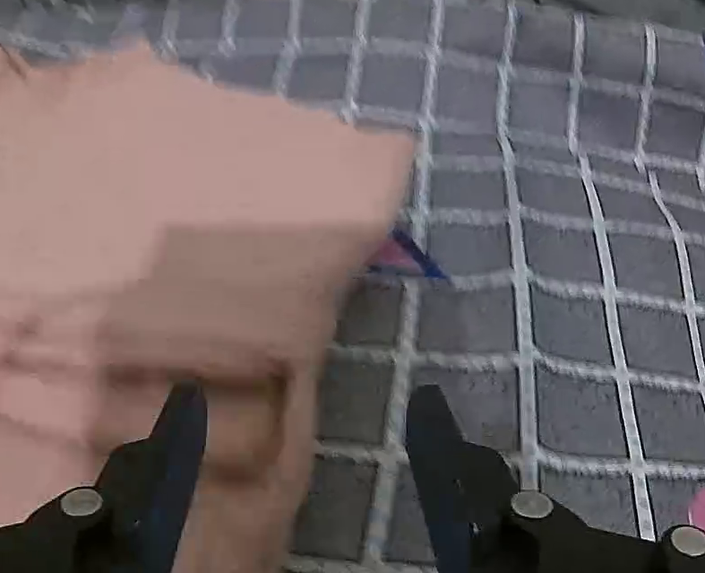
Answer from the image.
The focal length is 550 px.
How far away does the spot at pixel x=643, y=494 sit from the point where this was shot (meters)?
Looks like 0.151 meters.
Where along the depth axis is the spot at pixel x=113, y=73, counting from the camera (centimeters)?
28.4 centimeters, roughly.
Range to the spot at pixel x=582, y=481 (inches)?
Roughly 6.1 inches from the viewpoint.
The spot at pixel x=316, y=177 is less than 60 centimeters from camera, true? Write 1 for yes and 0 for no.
1
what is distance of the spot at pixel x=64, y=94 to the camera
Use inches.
Looks like 10.8 inches.
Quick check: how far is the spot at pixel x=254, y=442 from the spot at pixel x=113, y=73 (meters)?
Just about 0.241 meters.
